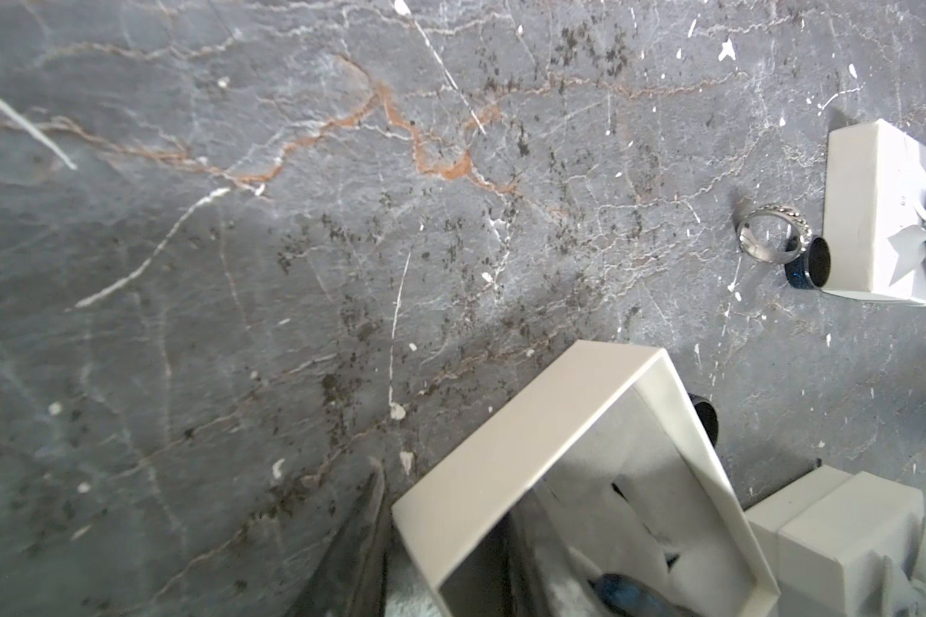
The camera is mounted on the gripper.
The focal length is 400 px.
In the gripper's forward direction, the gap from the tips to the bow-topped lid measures 10.0 cm.
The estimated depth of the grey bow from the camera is 13.6 cm.
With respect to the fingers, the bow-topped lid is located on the right.
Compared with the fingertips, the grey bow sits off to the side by 15.7 cm right.
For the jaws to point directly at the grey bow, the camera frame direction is down.
